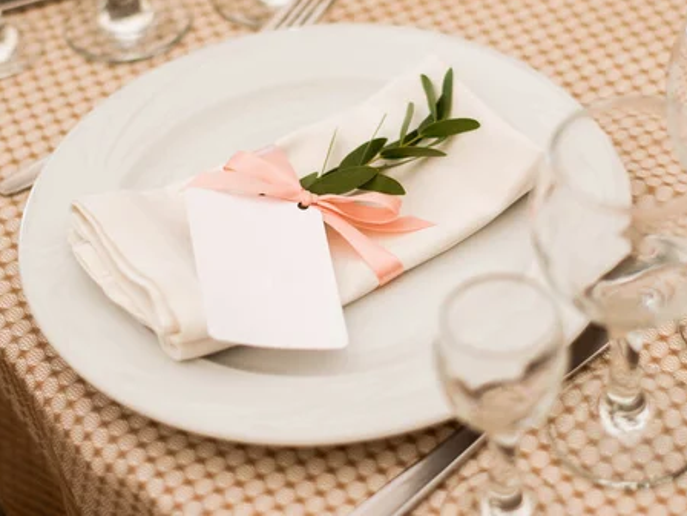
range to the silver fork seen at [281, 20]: 106.0 centimeters.
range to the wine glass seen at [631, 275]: 76.7 centimeters.
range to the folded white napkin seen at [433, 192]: 91.9 centimeters.
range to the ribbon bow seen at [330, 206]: 90.0 centimeters.
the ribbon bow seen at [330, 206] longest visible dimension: 10.4 centimeters.
